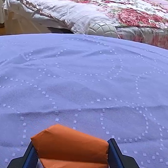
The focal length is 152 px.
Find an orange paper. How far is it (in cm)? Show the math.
Position in the image: (70, 150)
Edges: (36, 151), (108, 145)
Size in the image = sqrt((108 - 36)**2 + (151 - 145)**2) = 72 px
Physical size ~ 5.3 cm
Distance from the camera = focal length * physical size / size in the image = 152 * 5.3 / 72 = 11.2 cm
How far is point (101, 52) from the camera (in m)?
0.268
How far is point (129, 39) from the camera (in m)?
0.502
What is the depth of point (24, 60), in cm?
24.1
